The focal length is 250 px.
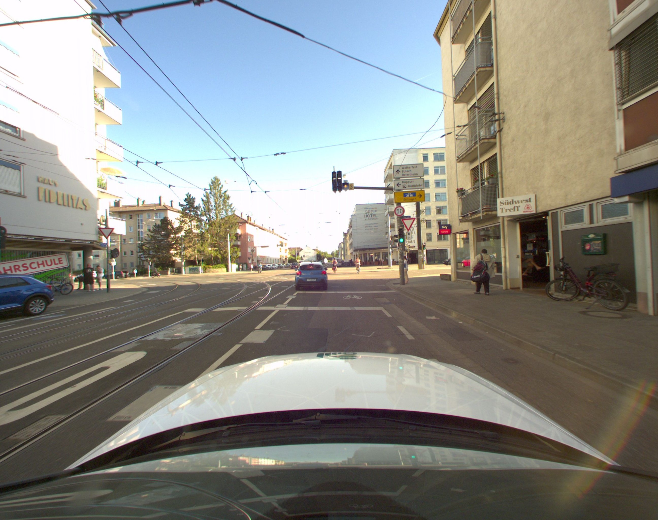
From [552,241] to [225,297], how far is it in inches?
478

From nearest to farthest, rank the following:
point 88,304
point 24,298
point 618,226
point 618,226, point 24,298, point 88,304

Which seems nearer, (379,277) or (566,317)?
(566,317)

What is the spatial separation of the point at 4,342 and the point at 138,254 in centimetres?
6362

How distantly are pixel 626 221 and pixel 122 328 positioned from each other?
1199cm

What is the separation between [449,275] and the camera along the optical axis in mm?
13920

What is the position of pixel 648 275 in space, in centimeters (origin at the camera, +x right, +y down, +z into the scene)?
(644, 34, 503)

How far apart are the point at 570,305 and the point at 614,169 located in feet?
10.5

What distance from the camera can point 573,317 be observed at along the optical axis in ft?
16.6

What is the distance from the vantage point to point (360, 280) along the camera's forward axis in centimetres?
1826

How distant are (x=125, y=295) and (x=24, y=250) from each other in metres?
5.14

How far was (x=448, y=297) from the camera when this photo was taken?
8328 mm

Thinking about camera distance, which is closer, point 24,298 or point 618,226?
point 618,226

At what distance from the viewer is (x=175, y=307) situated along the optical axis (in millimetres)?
9037

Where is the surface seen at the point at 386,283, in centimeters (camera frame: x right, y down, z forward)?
(333, 159, 1553)

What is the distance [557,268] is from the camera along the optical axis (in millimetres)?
6621

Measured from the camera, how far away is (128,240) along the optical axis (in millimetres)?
56419

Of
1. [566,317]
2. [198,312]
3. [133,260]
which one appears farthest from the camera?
[133,260]

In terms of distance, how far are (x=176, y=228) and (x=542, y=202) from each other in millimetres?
57055

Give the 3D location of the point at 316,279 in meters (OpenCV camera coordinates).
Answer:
(-0.85, 1.06, 12.36)

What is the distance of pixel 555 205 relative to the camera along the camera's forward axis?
714 centimetres

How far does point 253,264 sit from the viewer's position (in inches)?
2605

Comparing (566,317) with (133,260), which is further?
(133,260)
